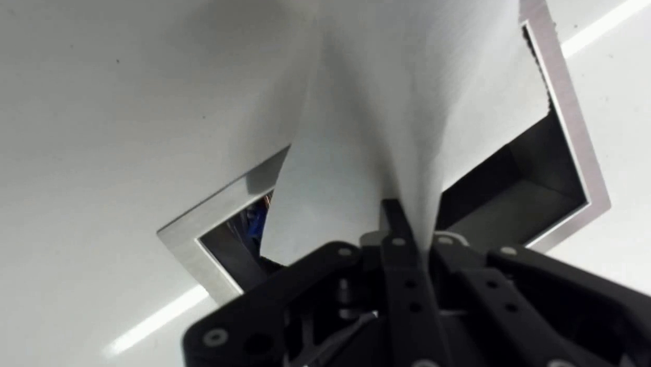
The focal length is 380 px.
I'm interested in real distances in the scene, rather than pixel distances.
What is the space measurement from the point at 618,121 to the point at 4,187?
409mm

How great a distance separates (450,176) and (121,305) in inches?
8.55

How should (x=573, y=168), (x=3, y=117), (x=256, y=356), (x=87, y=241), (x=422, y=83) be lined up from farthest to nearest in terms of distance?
(x=573, y=168) > (x=87, y=241) > (x=3, y=117) > (x=422, y=83) > (x=256, y=356)

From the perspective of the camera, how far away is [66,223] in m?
0.225

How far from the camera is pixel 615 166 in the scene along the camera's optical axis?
0.302 m

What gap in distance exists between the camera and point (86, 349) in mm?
251

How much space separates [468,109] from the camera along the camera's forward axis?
0.598 ft

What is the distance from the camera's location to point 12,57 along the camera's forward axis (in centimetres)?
19.7

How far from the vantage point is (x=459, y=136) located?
0.598 feet

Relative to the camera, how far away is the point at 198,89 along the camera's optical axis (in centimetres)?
21.9

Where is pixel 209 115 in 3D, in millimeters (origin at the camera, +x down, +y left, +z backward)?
(-40, 68, -225)

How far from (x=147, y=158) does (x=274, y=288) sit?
0.157 m

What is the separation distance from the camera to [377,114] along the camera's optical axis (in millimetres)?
175

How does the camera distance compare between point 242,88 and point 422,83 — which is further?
point 242,88

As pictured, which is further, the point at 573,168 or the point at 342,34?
the point at 573,168

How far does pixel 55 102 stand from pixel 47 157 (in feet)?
0.102

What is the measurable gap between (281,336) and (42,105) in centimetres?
19.7

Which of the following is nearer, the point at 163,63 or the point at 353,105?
the point at 353,105

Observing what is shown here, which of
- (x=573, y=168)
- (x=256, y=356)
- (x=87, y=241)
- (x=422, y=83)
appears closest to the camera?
(x=256, y=356)

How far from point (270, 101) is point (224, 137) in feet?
0.115

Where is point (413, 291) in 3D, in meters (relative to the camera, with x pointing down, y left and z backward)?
(0.026, -0.022, -0.094)

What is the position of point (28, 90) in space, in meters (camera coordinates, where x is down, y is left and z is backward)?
(-0.049, 0.155, -0.202)

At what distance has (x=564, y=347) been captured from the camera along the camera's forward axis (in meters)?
0.073
